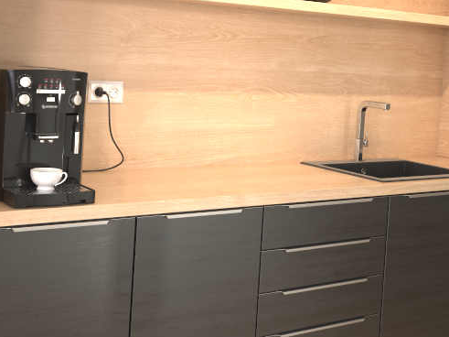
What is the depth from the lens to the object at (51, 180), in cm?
243.8
